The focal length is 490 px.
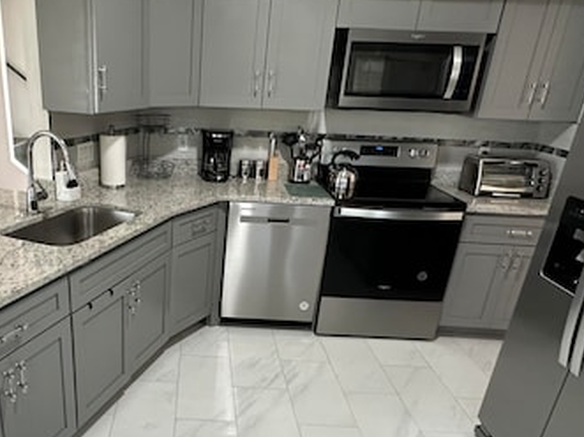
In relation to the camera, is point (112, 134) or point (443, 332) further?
point (443, 332)

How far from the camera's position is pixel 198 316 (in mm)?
2972

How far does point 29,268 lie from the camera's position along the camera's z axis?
4.99ft

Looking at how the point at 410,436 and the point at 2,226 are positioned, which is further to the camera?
the point at 410,436

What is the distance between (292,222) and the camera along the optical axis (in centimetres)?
303

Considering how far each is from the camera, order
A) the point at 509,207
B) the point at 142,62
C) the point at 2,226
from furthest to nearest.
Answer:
1. the point at 509,207
2. the point at 142,62
3. the point at 2,226

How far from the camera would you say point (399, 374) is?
2919 mm

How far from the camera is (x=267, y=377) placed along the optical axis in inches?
105

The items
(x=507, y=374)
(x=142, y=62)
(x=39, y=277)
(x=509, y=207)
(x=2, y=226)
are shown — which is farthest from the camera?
(x=509, y=207)

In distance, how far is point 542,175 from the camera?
362 cm

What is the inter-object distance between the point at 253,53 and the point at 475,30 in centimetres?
127

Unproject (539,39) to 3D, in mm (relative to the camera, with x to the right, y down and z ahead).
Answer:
(1357, -991, 3401)

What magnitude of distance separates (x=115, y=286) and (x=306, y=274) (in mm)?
1378

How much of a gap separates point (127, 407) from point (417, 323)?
1928 mm

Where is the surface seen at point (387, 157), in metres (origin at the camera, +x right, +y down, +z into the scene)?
(0.60, -0.38, 3.65)

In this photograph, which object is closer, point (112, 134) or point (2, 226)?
point (2, 226)

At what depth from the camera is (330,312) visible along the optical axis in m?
3.20

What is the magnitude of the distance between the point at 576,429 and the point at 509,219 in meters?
1.56

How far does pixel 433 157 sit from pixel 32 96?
2.60m

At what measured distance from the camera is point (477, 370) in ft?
10.2

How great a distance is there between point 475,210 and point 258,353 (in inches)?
59.7

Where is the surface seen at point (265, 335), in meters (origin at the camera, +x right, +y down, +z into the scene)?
(-0.19, 0.78, 3.15)

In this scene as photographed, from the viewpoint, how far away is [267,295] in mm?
3132
